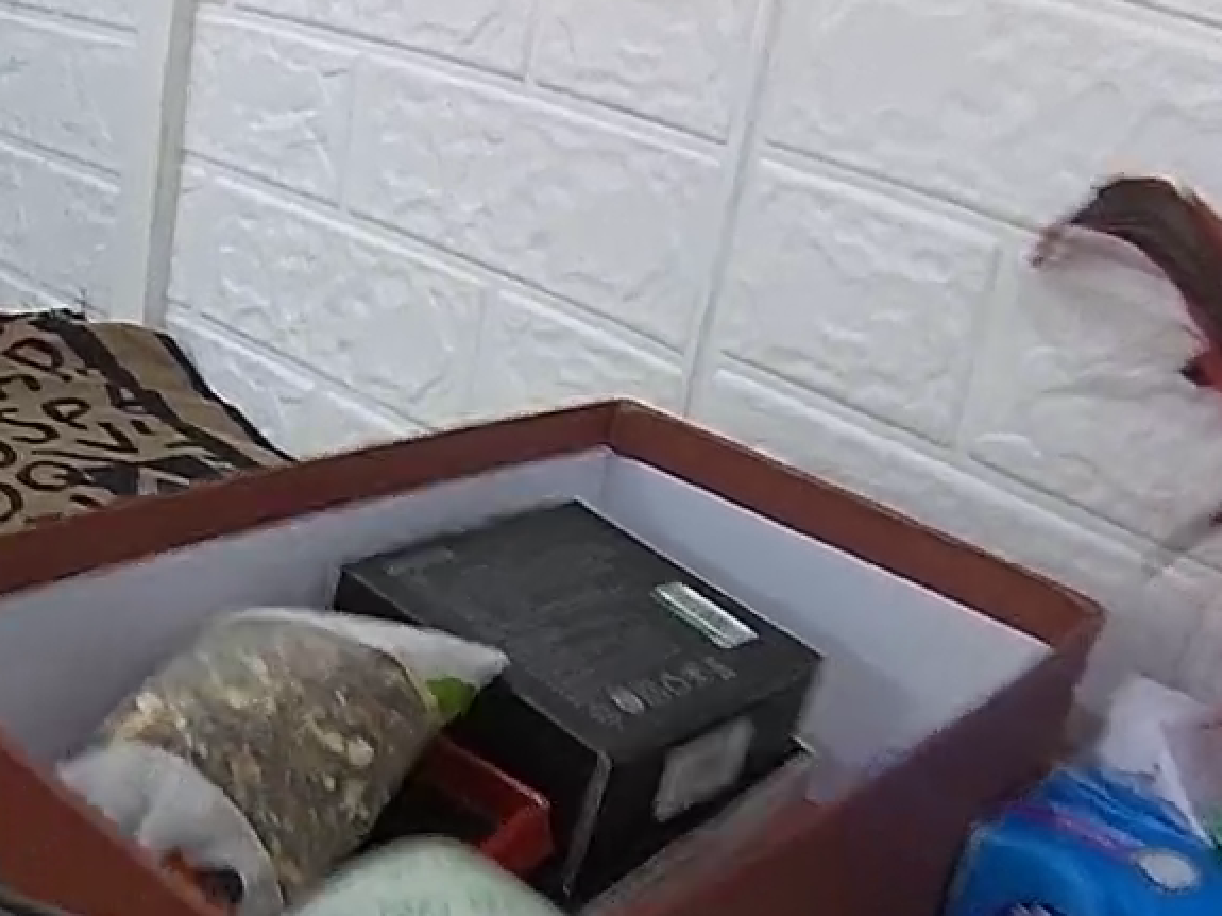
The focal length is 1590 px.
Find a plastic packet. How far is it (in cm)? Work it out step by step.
Pixel: (264, 747)
Edges: (190, 645), (387, 804)
Size in the image = √((387 − 190)² + (804 − 645)²) = 253 px
Physical size ≈ 5.9 cm
Depth = focal length × physical size ÷ size in the image = 1590 × 5.9 ÷ 253 = 37.1 cm
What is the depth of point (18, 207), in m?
0.85
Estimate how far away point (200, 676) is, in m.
0.36
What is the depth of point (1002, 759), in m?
0.40
